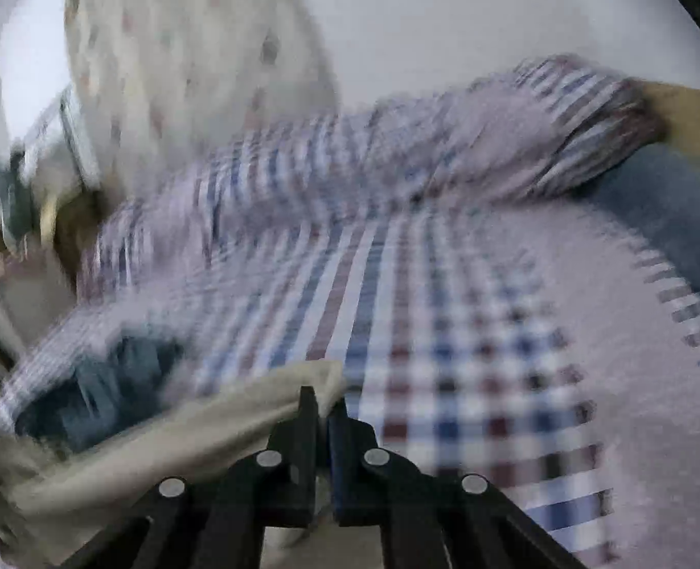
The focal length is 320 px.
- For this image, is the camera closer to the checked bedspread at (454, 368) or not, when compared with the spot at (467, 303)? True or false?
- True
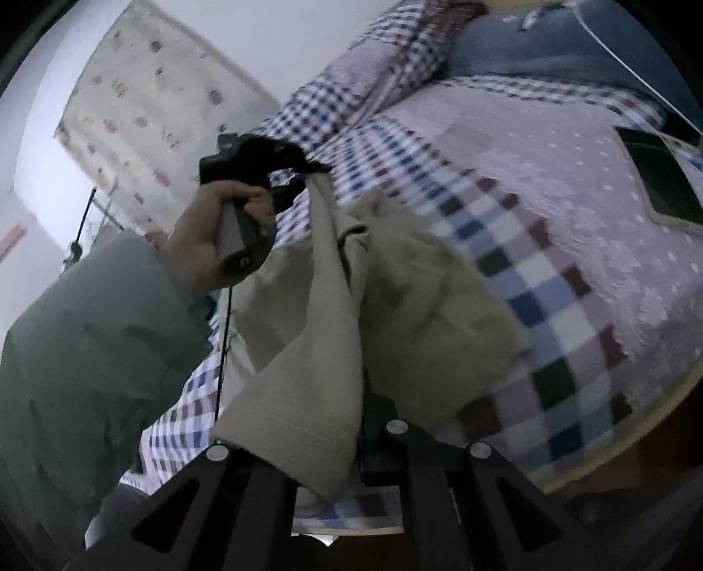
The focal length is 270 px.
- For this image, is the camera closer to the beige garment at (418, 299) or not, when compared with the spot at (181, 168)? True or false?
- True
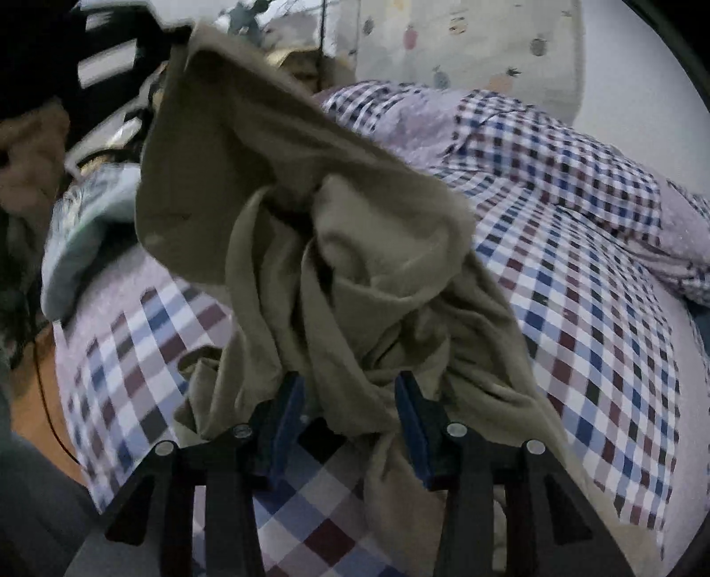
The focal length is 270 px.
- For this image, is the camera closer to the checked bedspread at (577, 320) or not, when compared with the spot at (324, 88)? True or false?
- True
